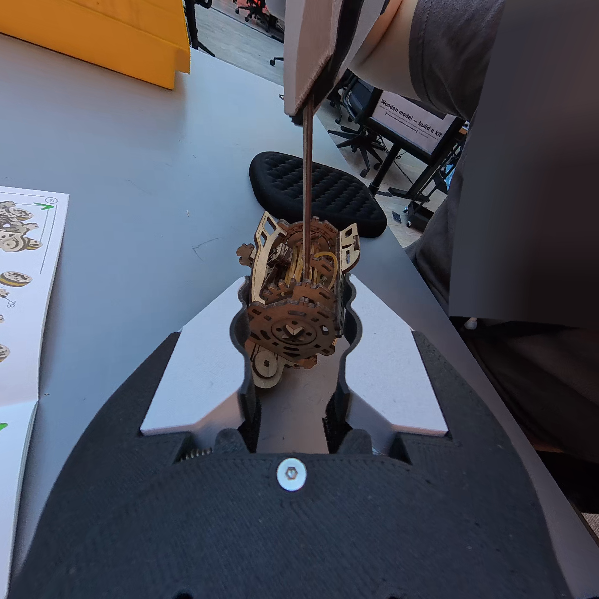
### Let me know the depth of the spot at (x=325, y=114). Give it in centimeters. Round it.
~299 cm

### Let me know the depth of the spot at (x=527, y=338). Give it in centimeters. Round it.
~24 cm

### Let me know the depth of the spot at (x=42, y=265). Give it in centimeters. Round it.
~15 cm

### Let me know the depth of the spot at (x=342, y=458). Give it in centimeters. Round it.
~5 cm

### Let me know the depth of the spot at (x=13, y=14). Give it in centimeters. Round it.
~26 cm

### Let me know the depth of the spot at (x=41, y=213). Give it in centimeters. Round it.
~17 cm

